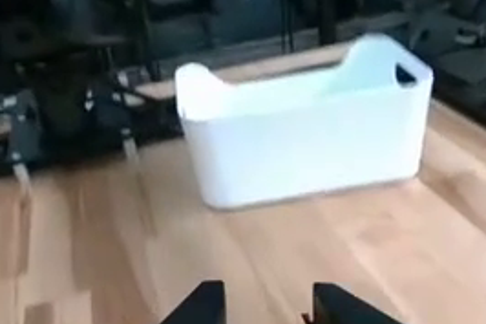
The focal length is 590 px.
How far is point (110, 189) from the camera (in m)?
0.53
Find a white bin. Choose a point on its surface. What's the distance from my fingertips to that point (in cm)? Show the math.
Where the fingertips would meet: pixel (277, 301), depth ≈ 10.9 cm
White bin: pixel (311, 130), depth ≈ 44.1 cm
Forward = object depth - fingertip depth = 44.1 - 10.9 = 33.2 cm
Right of the fingertips ≈ 5.7 cm
Down from the fingertips ≈ -7.0 cm
Straight-line distance = sqrt(forward^2 + right^2 + down^2) = sqrt(33.2^2 + 5.7^2 + (-7.0)^2) = 34.4 cm
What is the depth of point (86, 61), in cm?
56.5
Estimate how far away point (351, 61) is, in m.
0.55
